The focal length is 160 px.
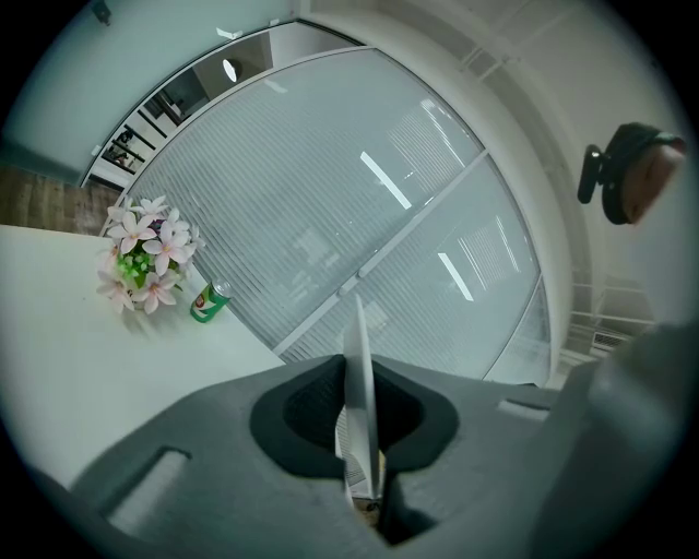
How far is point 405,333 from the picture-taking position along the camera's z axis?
0.68m

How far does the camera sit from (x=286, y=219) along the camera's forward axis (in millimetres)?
559

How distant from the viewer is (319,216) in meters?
0.58

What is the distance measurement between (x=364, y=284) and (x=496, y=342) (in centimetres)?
103.5

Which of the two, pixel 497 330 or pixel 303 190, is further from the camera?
pixel 497 330

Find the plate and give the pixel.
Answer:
(359,383)

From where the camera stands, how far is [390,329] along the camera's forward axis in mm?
659

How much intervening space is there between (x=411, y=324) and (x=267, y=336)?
1.945 feet

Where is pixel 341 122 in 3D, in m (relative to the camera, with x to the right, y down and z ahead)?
(-0.032, -0.675, 0.569)

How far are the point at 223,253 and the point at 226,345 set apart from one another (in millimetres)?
343

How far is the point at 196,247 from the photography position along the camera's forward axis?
0.875 feet

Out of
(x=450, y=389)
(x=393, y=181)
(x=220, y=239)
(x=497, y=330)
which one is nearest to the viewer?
(x=450, y=389)

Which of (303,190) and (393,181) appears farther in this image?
(393,181)

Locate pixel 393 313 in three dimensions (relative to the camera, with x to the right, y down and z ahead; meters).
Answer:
(0.187, 0.158, 0.657)

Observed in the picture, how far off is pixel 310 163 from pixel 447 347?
1056 millimetres

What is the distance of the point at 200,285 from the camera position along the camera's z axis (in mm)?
420

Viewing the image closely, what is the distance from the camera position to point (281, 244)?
1.841ft

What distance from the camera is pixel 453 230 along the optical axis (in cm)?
70.2
